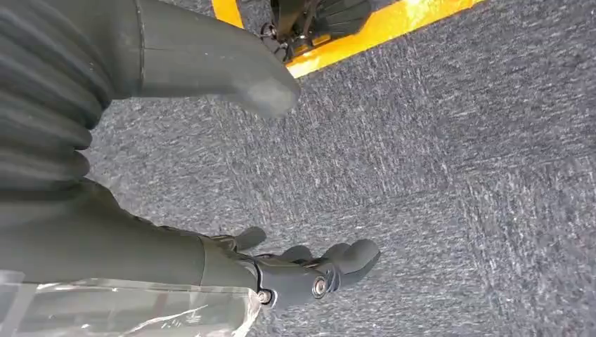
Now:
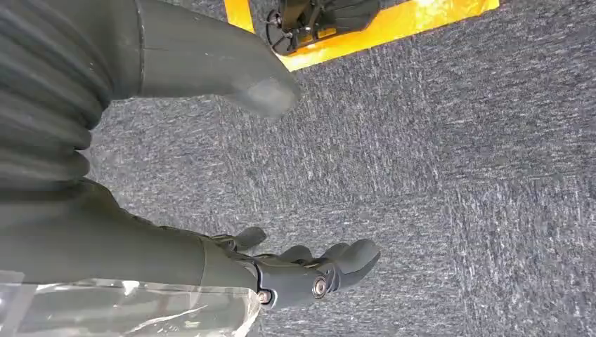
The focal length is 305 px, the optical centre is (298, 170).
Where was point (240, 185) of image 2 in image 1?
[248, 200]
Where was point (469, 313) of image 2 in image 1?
[495, 309]
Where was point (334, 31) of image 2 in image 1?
[329, 37]
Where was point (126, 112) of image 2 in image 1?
[129, 138]
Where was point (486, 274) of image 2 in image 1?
[507, 266]
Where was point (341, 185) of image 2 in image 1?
[349, 190]
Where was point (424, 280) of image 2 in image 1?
[445, 278]
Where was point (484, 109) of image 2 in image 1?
[486, 99]
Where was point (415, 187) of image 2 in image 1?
[424, 184]
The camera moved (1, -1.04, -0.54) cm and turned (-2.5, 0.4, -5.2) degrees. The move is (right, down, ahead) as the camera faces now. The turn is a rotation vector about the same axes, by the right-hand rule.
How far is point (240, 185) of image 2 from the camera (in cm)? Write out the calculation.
Same point in image 1: (248, 200)
Lens distortion: small
Corrected for the turn = (248, 200) rotated by (2.5, -0.4, 5.2) degrees = (244, 182)
Disparity in x = 244 - 240 = 4 px, too small to triangulate
Depth ≈ 77.5 cm
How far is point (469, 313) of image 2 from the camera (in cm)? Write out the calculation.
Same point in image 1: (495, 309)
Lens distortion: small
Corrected for the turn = (495, 309) rotated by (2.5, -0.4, 5.2) degrees = (476, 309)
Disparity in x = 476 - 469 = 7 px, too small to triangulate
Depth ≈ 62.1 cm
